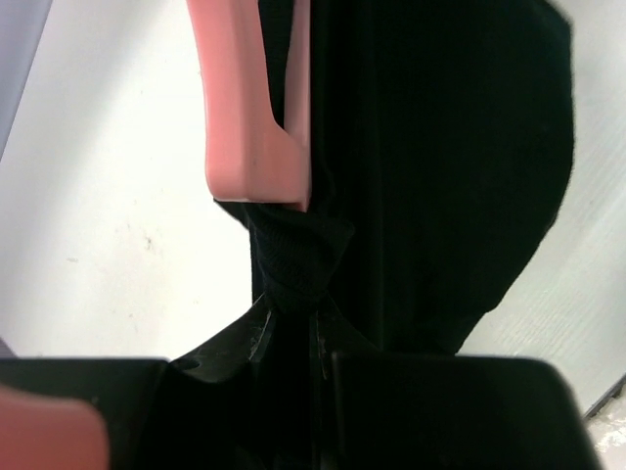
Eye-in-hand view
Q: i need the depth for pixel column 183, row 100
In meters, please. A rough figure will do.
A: about 0.40 m
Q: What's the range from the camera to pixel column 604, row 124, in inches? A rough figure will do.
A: about 10 in
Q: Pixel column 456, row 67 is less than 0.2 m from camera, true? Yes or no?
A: no
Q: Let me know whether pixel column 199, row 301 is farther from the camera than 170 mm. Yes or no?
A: yes
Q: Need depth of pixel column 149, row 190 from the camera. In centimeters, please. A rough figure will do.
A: about 43 cm
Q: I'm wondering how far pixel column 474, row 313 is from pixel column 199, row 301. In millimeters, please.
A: about 275 mm
